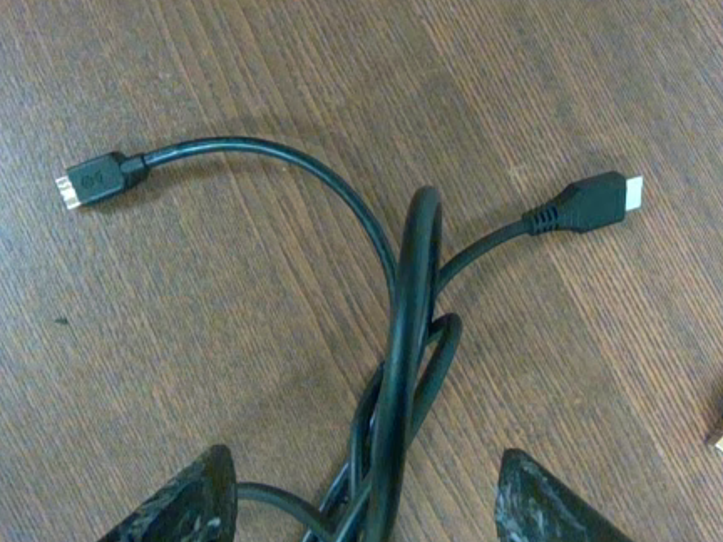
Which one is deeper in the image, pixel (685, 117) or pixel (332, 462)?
pixel (685, 117)
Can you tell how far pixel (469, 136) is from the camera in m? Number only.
0.230
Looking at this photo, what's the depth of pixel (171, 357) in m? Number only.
0.206
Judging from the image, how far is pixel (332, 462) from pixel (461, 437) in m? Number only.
0.051
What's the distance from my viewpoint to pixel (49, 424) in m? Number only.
0.199
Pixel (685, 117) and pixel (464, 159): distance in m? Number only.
0.105
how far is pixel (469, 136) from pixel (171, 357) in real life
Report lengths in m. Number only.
0.150
